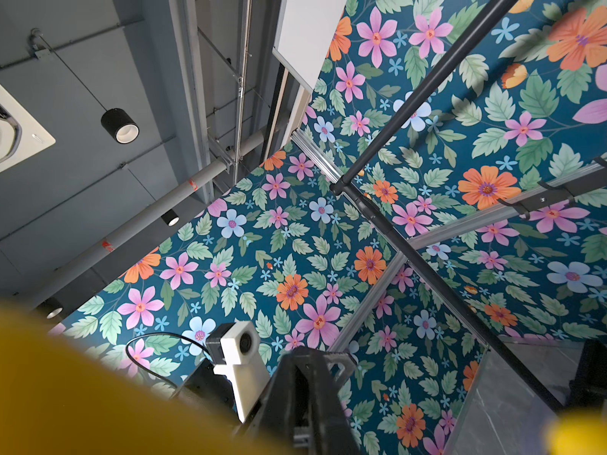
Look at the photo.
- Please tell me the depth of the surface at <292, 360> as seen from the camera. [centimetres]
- It's 9.0cm away.
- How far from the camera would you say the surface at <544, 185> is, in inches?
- It's 17.7in away.
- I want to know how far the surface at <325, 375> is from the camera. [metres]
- About 0.081m.
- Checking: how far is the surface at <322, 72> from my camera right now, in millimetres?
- It's roughly 671mm from the lens.
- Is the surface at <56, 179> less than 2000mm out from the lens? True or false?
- False.
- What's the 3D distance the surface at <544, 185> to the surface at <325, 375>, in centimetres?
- That's roughly 55.8cm.
